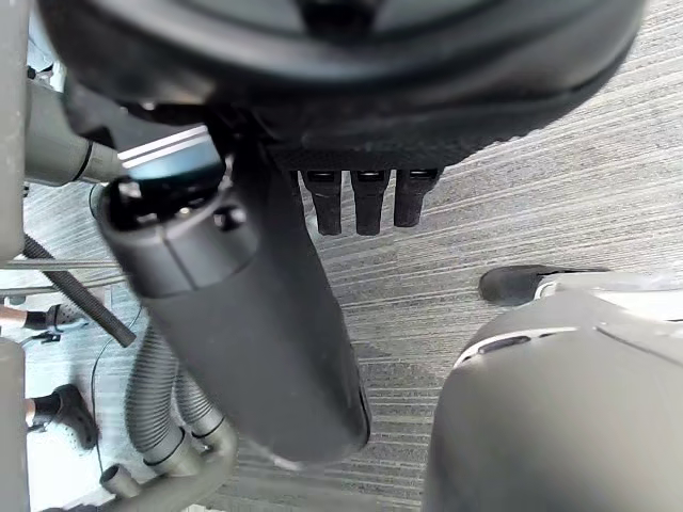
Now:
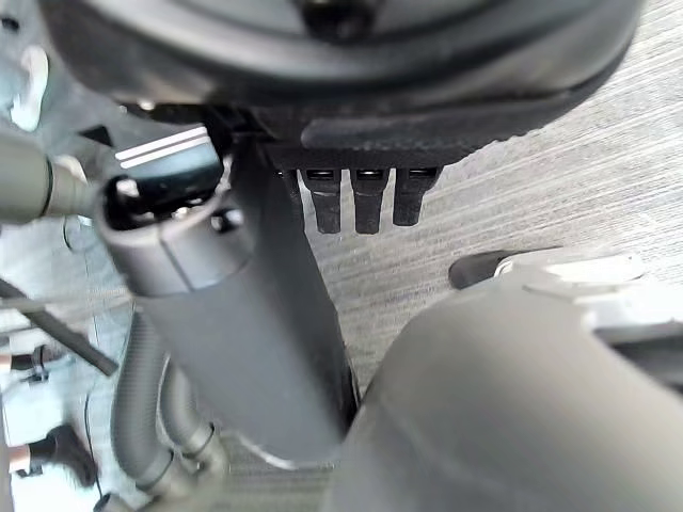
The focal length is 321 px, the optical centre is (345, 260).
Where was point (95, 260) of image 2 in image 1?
hidden
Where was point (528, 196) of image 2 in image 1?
[576, 213]
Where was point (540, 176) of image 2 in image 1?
[591, 193]
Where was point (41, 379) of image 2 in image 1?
[52, 338]
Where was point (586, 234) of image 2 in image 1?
[633, 259]
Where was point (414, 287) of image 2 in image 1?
[440, 293]
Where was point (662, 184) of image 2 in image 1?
out of view
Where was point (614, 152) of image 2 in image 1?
[673, 176]
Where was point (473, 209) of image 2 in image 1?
[513, 219]
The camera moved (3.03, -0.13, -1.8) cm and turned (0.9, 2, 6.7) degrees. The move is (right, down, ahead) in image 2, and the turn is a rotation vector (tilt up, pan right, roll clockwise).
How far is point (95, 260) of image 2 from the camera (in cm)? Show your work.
Same point in image 1: hidden, so can't triangulate
Depth by eye: about 96.2 cm
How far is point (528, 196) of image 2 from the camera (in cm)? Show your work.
Same point in image 1: (576, 213)
Lens distortion: small
Without the rotation = (576, 213) rotated by (-0.9, -2, -6.7) degrees = (552, 194)
Shift in x = 552 - 528 = 24 px
Pixels from centre = 552 - 345 = 207 px
Depth = (focal length * move right - pixels from centre * move ahead) / shift = (321 * 3.03 - 207 * (-1.8)) / 24 = (972.63 - (-372.6)) / 24 = 1345.23 / 24 = 56.1 cm
